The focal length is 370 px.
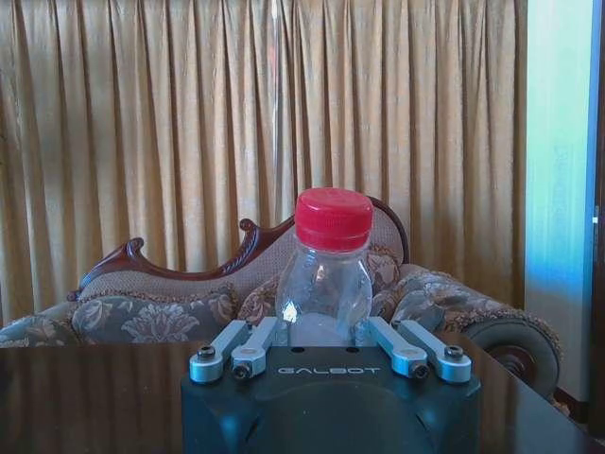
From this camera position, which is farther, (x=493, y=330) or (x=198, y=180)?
(x=198, y=180)

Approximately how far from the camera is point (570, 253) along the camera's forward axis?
1.72 meters

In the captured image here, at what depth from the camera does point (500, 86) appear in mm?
2408

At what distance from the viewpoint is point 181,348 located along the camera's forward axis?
0.65 metres

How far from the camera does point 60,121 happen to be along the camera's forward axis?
229.2 cm

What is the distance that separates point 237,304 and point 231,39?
5.403 feet

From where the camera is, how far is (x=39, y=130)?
228.8 cm

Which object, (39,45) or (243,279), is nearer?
(243,279)

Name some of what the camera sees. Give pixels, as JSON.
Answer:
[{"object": "bottle", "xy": [327, 275]}]

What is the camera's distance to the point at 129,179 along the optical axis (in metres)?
2.35

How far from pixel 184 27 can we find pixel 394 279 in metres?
1.97

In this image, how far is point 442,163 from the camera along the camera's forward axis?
244.7cm

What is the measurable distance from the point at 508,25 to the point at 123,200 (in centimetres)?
273.6

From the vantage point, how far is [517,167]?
2.41 metres

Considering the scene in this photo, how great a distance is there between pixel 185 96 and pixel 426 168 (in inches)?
63.51

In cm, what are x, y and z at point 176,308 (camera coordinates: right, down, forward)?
(-53.4, 34.9, 161.5)

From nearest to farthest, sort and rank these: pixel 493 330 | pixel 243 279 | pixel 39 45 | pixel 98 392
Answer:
pixel 98 392, pixel 493 330, pixel 243 279, pixel 39 45

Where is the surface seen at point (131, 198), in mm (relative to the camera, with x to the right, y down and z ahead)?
(-1065, -198, 2356)
